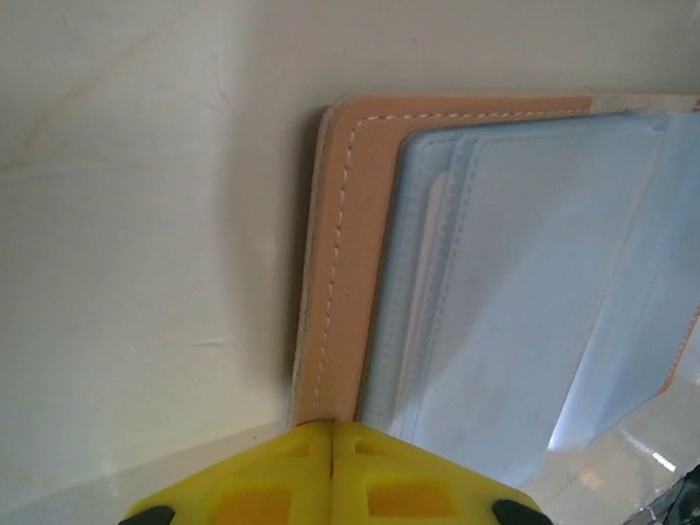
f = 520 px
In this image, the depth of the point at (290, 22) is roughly 6.2 cm.
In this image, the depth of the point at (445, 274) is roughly 9.0 cm.
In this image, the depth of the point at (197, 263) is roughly 6.8 cm.
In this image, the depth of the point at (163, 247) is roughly 6.5 cm.
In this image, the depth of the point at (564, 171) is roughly 9.9 cm.
